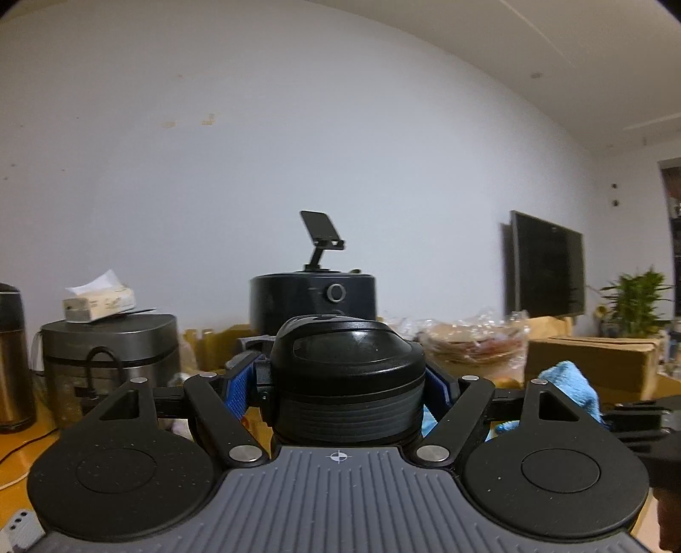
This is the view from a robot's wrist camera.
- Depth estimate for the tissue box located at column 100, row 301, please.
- 40.9 centimetres.
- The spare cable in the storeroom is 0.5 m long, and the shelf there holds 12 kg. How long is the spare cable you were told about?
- The spare cable is 0.5 m long.
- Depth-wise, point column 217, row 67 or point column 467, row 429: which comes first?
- Point column 467, row 429.
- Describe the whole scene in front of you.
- Two dark gripper parts reach in from the bottom of the view, with a rounded black object between them. Behind them are rounded kitchen-type appliances, a tissue box, a plastic-wrapped bundle, a blue cloth and a cardboard box. A flat screen hangs on a plain pale wall, with a green plant further back on the right.
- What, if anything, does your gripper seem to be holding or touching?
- Nothing that's clear to see
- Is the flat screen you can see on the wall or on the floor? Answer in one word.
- Wall
